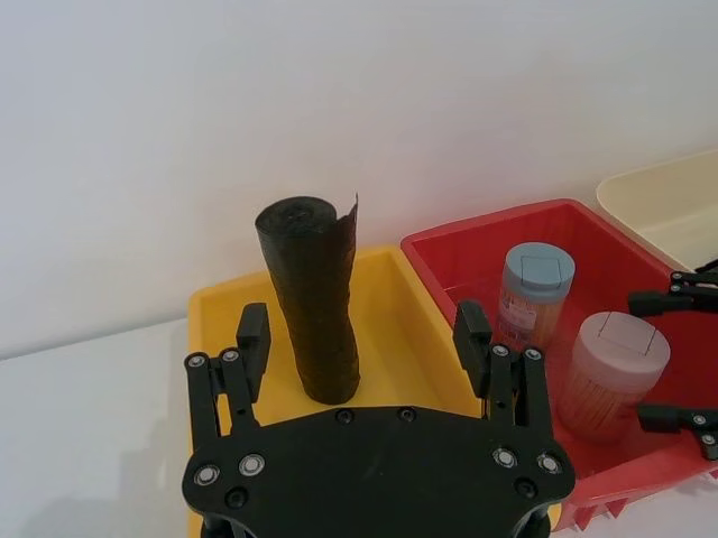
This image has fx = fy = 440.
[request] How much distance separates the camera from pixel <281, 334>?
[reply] 414 mm
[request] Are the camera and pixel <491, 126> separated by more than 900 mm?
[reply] No
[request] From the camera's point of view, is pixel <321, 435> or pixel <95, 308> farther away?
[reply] Pixel <95, 308>
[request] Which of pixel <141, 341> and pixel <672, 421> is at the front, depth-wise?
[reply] Pixel <672, 421>
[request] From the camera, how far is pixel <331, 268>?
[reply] 269 mm
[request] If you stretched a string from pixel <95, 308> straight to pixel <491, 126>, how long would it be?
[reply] 425 mm
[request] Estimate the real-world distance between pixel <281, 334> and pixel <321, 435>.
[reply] 313 mm
